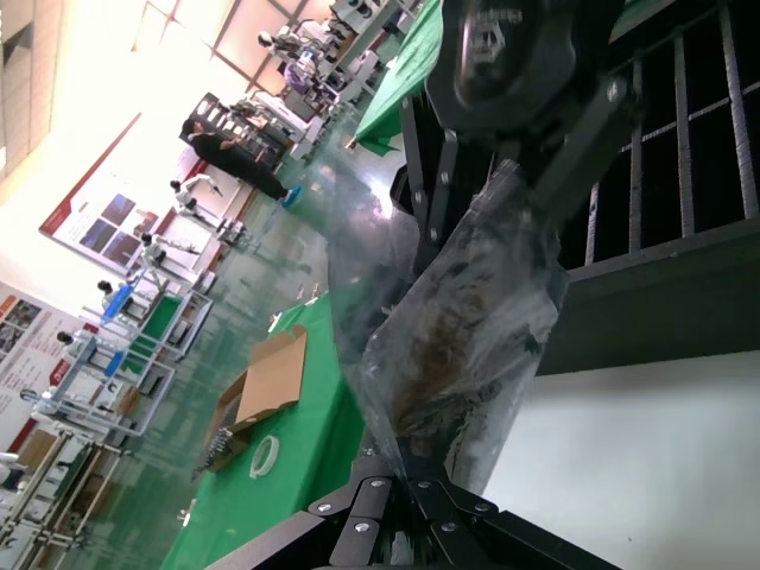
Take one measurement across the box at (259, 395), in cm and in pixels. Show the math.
True size ≈ 44.0 cm
Endpoints: (210, 471), (304, 329)
Apparent size = √((304 − 210)² + (471 − 329)²) = 170 px
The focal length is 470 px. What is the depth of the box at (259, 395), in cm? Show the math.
Distance from the camera = focal length × true size / apparent size = 470 × 44.0 / 170 = 121.6 cm
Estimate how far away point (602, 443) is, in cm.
44.6
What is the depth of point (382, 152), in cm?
200.5
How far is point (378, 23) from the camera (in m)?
4.153
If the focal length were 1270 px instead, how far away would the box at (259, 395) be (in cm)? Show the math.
Distance from the camera = focal length × true size / apparent size = 1270 × 44.0 / 170 = 328.7 cm
